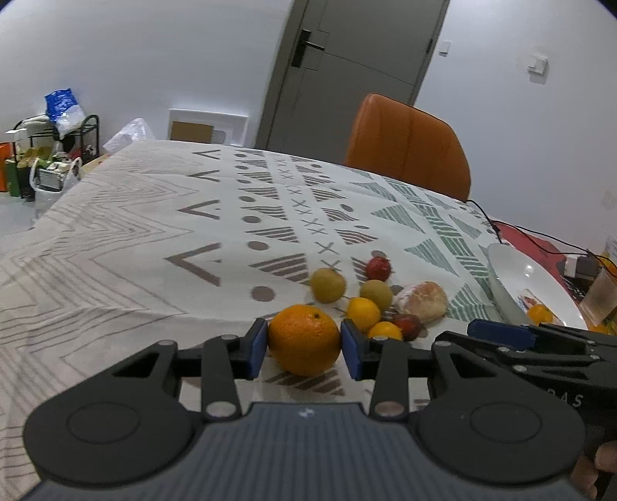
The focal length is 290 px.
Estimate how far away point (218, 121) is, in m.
1.426
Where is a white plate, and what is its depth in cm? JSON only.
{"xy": [513, 272], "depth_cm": 33.5}
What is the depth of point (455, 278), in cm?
29.5
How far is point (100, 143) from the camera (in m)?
1.317
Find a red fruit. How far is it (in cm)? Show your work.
Location: (378, 268)
Edge pixels: (365, 266), (391, 269)
Apparent span = √((391 - 365)² + (269 - 266)²) = 26 px
Actual span ≈ 2.4 cm
Depth = focal length × actual span / apparent span = 290 × 2.4 / 26 = 26.8 cm
